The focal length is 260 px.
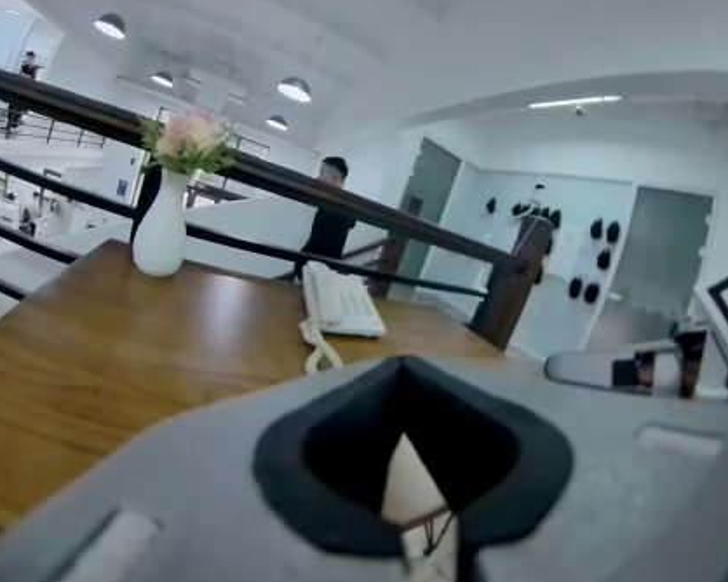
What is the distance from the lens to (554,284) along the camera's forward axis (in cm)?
330.7

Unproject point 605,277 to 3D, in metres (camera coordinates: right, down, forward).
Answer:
(3.169, -0.011, 2.711)

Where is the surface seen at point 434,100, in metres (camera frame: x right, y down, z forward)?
(0.762, -2.082, 2.333)

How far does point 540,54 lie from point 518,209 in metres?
2.853

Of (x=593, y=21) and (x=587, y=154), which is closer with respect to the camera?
(x=593, y=21)

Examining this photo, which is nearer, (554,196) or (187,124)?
(187,124)

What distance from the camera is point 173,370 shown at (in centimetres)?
34.5

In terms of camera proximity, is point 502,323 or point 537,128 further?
point 537,128

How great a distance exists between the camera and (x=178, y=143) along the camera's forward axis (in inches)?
14.73

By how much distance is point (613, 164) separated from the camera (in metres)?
2.405

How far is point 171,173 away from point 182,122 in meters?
0.122

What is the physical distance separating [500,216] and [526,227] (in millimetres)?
2915

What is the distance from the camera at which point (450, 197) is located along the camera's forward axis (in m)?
4.441

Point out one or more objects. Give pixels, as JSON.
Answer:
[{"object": "telephone", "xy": [338, 300]}]

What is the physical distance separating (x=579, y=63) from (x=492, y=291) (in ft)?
5.560

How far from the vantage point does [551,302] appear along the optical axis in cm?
335.8

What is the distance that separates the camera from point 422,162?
4.011 meters

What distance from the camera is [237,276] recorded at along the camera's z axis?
73.6 centimetres
